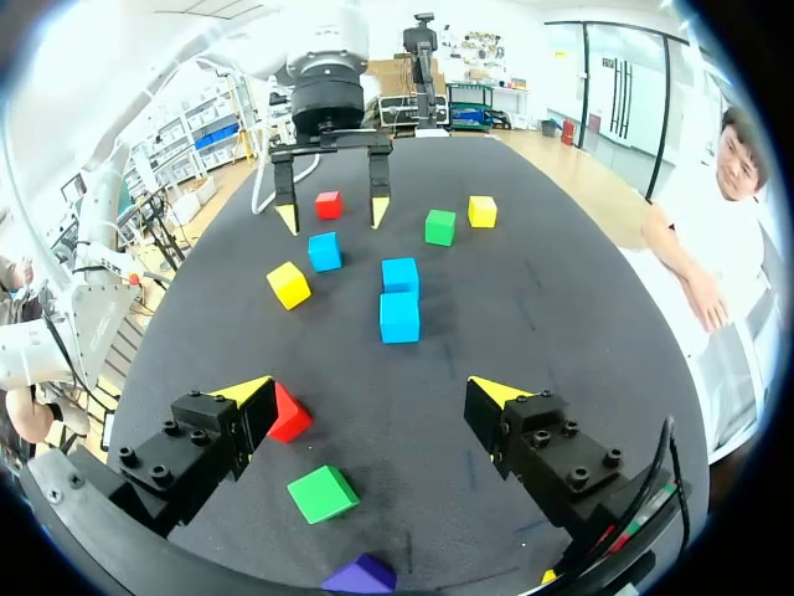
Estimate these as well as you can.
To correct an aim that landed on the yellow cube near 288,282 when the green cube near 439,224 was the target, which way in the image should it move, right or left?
right
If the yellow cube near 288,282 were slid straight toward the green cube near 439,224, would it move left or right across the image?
right
